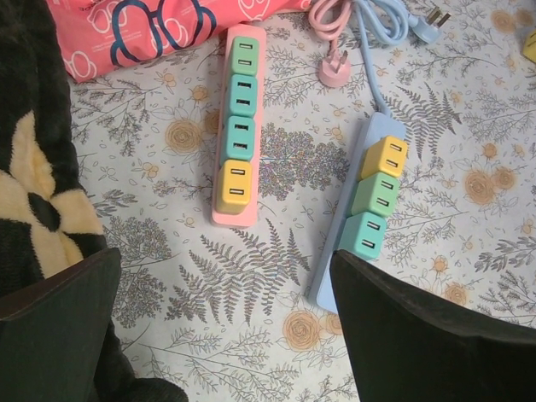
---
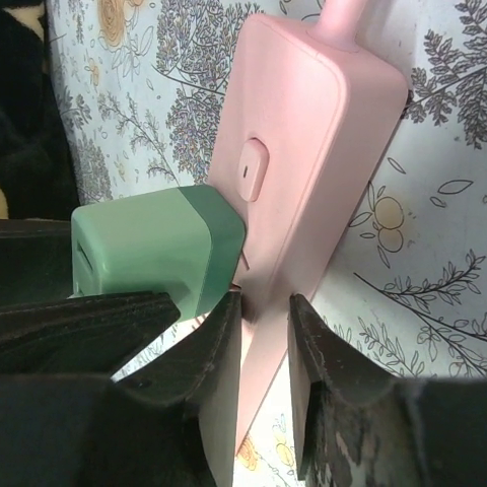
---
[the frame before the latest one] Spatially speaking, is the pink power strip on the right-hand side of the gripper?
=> yes
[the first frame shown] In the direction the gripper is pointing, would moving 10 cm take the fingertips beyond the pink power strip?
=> no
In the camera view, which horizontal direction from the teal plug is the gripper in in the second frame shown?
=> right
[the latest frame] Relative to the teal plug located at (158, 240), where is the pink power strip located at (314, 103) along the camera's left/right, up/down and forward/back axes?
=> right by 4.0 cm / up by 3.2 cm / back by 1.7 cm
